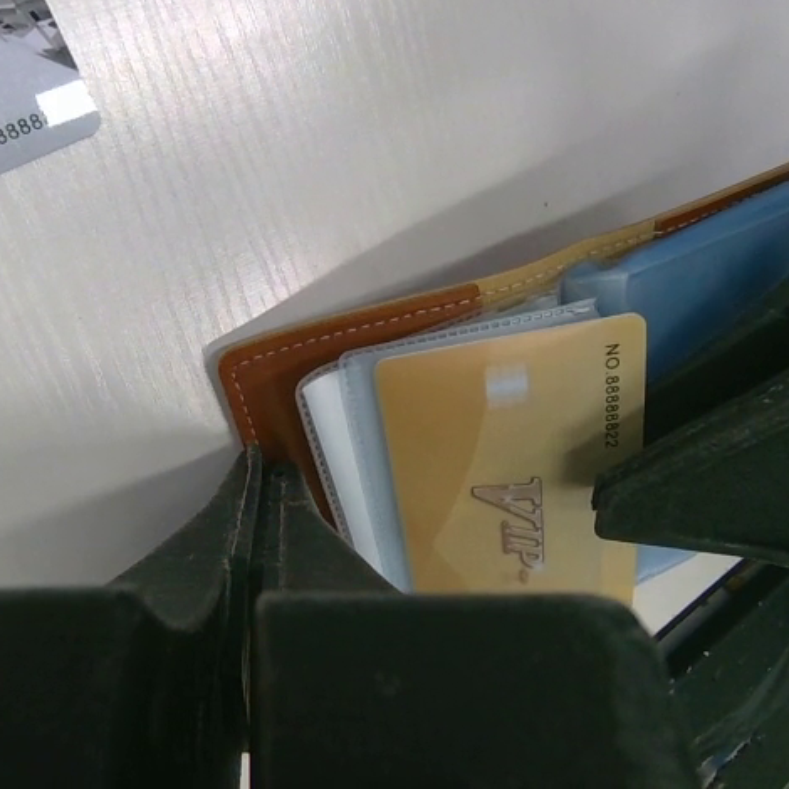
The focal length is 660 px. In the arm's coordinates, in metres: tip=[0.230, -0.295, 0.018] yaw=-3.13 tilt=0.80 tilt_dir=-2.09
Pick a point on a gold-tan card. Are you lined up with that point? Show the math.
Gold-tan card: at (506, 427)
Going straight down, the gripper lands at: (266, 470)
Offset right in the image ≈ 0.038 m
Offset up in the image ≈ 0.015 m
Image right, in the arm's axes = (cos(yaw), sin(yaw)) = (cos(-3.13), sin(-3.13)) = (-1.000, -0.012)
Image up, in the arm's axes = (-sin(yaw), cos(yaw)) = (0.012, -1.000)
Move = offset right × image right + offset up × image up = 0.038 × (-1.000, -0.012) + 0.015 × (0.012, -1.000) = (-0.038, -0.015) m
New position = tip + move = (0.230, -0.295) + (-0.038, -0.015) = (0.192, -0.310) m
Length of the move = √((-0.038)² + (-0.015)²) = 0.041 m
Lined up (within 0.02 m)? 0.041 ≥ 0.02, so no
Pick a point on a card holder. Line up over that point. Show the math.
Card holder: at (262, 370)
Going straight down, the gripper lands at: (266, 470)
Offset right in the image ≈ -0.003 m
Offset up in the image ≈ 0.025 m
Image right, in the arm's axes = (cos(yaw), sin(yaw)) = (cos(-3.13), sin(-3.13)) = (-1.000, -0.012)
Image up, in the arm's axes = (-sin(yaw), cos(yaw)) = (0.012, -1.000)
Move = offset right × image right + offset up × image up = -0.003 × (-1.000, -0.012) + 0.025 × (0.012, -1.000) = (0.003, -0.025) m
New position = tip + move = (0.230, -0.295) + (0.003, -0.025) = (0.233, -0.320) m
Length of the move = √(0.003² + (-0.025)²) = 0.025 m
Lined up already (within 0.02 m)? 0.025 ≥ 0.02, so no
